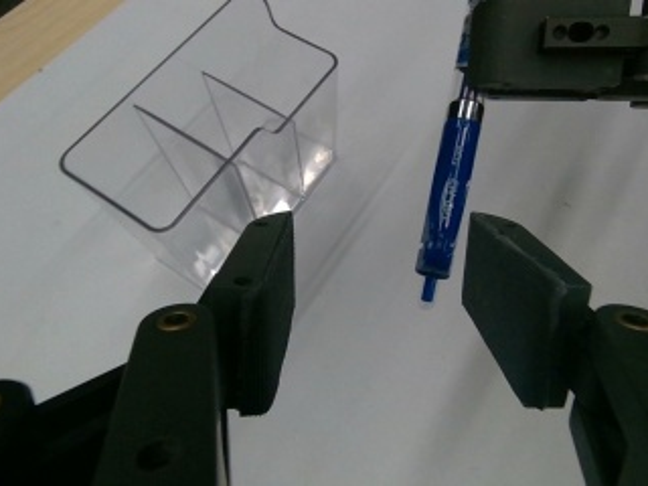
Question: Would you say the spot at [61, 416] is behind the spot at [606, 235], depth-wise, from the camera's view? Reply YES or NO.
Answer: NO

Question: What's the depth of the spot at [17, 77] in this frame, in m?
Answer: 0.369

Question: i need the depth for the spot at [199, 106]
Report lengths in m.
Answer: 0.239

